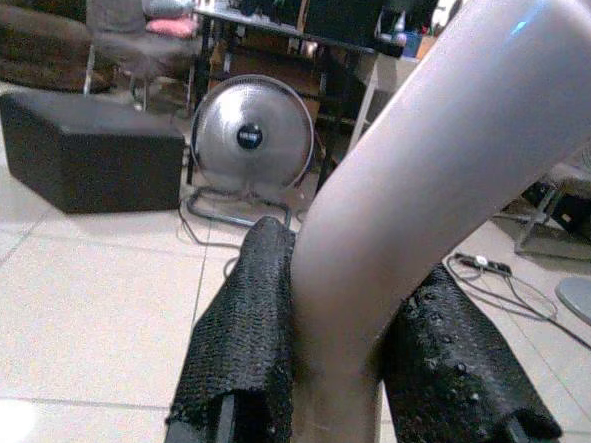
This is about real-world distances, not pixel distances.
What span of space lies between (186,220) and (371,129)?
134.3 centimetres

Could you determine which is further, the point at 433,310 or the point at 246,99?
the point at 246,99

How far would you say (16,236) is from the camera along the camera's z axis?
3.643ft

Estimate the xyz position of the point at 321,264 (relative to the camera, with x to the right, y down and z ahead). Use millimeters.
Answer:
(4, 7, 66)

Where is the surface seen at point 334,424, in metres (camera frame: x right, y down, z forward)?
(0.008, 0.040, 0.082)

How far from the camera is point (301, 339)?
0.241ft

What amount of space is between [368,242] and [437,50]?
0.103ft

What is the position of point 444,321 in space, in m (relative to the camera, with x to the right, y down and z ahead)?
(0.022, 0.015, 0.061)

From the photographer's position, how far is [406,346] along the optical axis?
0.064m

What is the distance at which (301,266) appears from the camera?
7.0cm

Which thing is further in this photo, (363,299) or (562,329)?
(562,329)

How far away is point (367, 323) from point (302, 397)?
24 millimetres

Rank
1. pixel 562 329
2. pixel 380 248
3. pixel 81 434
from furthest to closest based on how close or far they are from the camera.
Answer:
pixel 562 329
pixel 81 434
pixel 380 248

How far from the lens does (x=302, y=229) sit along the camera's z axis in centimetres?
7.3

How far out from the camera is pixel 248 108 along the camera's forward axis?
1317mm

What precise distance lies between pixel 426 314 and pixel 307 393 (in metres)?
0.030

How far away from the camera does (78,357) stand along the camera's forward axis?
86.1cm

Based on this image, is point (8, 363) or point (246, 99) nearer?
point (8, 363)

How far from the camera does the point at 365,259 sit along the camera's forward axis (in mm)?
62

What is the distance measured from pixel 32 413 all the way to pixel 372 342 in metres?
0.911

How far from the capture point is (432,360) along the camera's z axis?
0.190 feet

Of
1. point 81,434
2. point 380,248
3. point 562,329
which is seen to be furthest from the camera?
point 562,329

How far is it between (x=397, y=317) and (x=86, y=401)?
2.964 feet
